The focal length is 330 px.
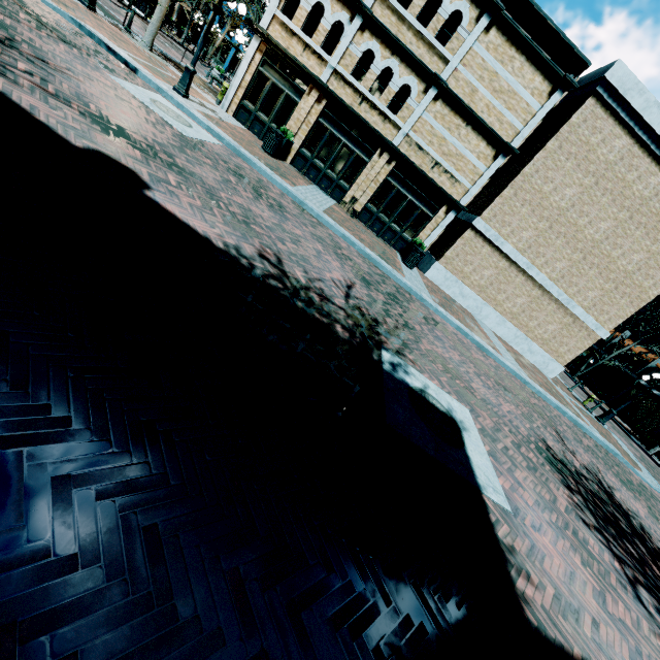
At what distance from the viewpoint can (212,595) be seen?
1596 millimetres

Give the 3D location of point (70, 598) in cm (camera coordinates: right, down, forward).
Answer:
(-102, 106, 130)

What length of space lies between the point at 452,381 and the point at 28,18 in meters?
11.4

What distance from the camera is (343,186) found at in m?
15.5

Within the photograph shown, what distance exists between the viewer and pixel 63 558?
137 cm

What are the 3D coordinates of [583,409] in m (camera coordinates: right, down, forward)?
(12.74, 4.02, 16.61)

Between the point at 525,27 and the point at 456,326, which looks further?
the point at 525,27

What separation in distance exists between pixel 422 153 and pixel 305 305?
509 inches

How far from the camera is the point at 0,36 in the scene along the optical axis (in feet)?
16.8

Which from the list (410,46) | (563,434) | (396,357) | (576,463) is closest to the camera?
(396,357)

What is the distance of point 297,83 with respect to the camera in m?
14.1

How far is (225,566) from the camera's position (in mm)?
1719

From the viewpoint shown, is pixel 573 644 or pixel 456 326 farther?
pixel 456 326

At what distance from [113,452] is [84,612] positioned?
694mm

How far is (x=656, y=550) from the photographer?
688 centimetres

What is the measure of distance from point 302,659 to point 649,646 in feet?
16.0

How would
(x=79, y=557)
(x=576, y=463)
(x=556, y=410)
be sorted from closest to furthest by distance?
(x=79, y=557) → (x=576, y=463) → (x=556, y=410)

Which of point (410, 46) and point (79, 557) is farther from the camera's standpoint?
point (410, 46)

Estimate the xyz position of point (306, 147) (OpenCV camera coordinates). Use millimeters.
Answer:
(-1066, -8360, 15156)

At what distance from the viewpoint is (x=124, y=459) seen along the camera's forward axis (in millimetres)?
1793

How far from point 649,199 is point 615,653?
1788cm

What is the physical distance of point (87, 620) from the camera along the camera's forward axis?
1287 millimetres

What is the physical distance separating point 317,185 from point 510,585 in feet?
51.8
